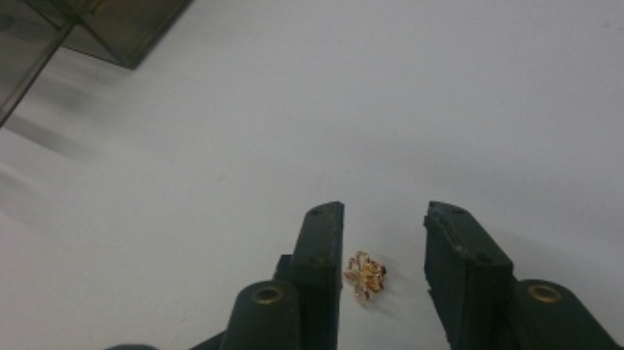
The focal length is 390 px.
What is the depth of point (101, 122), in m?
0.214
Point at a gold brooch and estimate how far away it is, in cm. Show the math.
Position in the image: (366, 271)
Opposite edges: (348, 261), (378, 291)
Size in pixels = √((378 − 348)² + (291 − 261)²) = 42 px
Physical size ≈ 1.6 cm
Depth = focal length × physical size ÷ size in pixels = 390 × 1.6 ÷ 42 = 14.9 cm
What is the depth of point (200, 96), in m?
0.206
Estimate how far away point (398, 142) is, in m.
0.168
